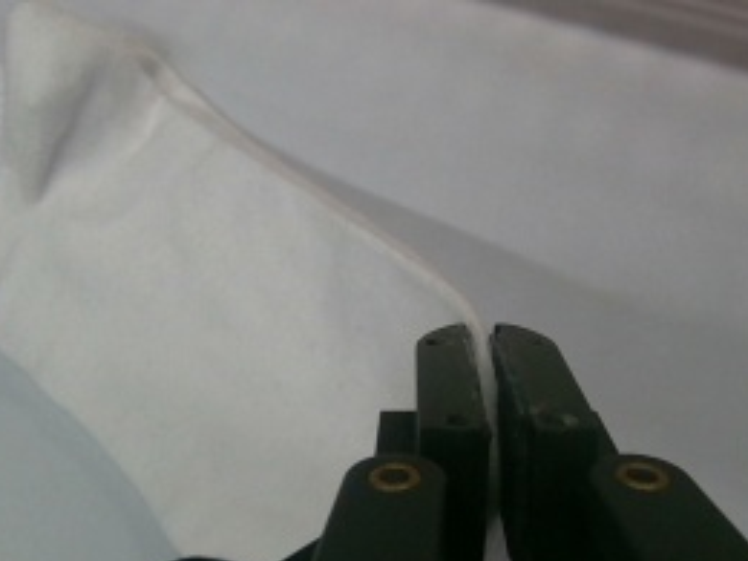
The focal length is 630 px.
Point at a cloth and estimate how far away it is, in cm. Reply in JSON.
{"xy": [208, 309], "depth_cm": 15.2}
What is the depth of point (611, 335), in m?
0.135
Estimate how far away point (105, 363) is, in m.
0.160
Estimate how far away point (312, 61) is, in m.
0.171
